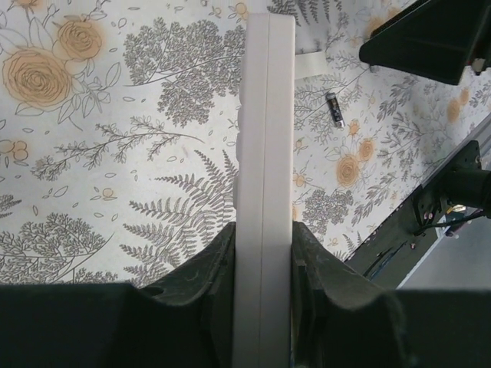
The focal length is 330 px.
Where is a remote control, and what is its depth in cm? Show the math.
Position in the image: (265, 115)
Opposite edges: (236, 190), (291, 191)
Span in the image = sqrt((291 - 236)^2 + (191 - 190)^2) = 55 px
True span ≈ 1.9 cm
Depth = focal length * true span / span in the image = 330 * 1.9 / 55 = 11.4 cm
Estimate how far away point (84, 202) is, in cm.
25.5
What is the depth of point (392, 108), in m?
0.451
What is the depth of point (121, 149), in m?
0.265
